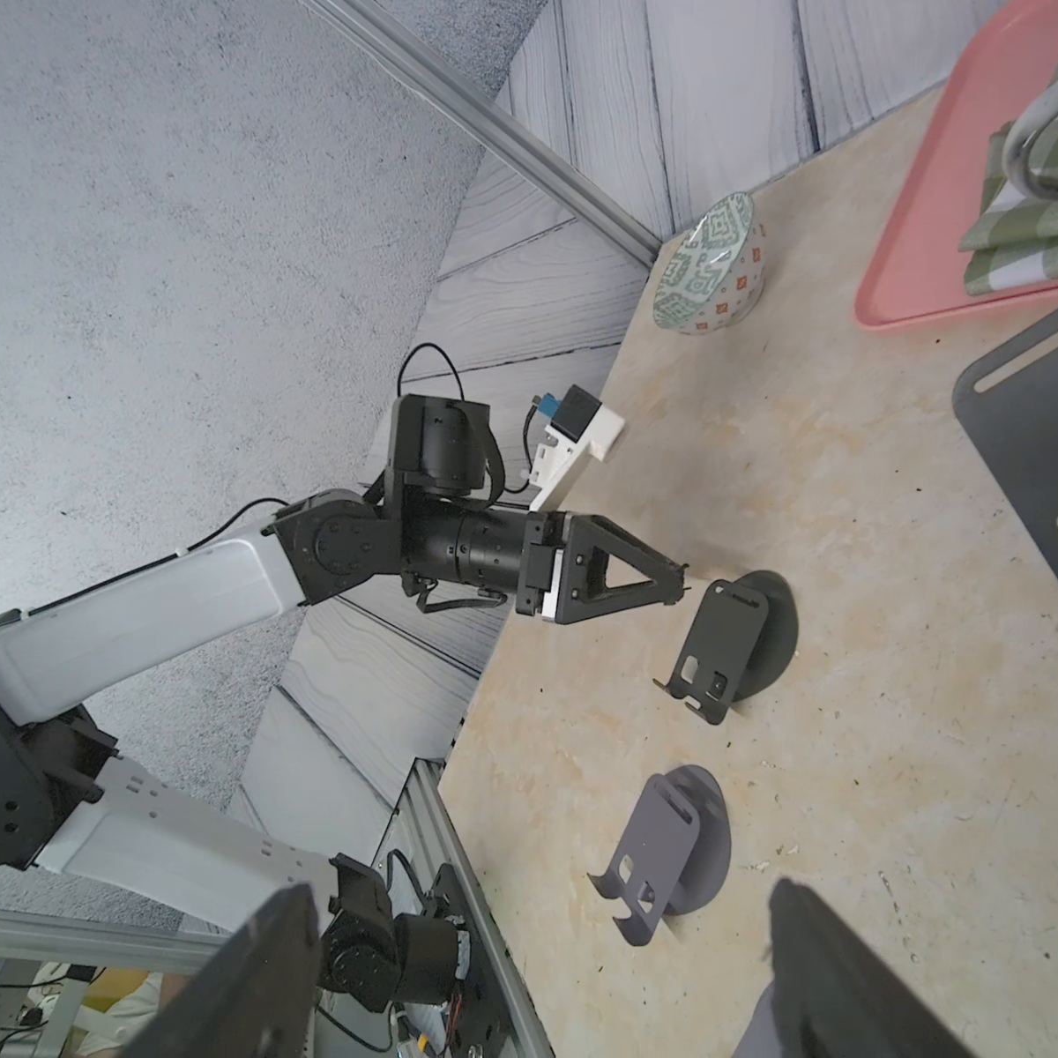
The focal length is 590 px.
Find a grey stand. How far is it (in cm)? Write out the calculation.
Location: (665, 872)
Opposite edges: (625, 830), (720, 889)
Size in pixels = √((720 − 625)² + (889 − 830)²) = 112 px
True size ≈ 6.7 cm
Distance from the camera = focal length × true size ÷ size in pixels = 590 × 6.7 ÷ 112 = 35.3 cm
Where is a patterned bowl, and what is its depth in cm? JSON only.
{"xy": [711, 277], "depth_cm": 48.9}
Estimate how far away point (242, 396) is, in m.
0.66
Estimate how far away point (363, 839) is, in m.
0.79
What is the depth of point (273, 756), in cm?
73.0
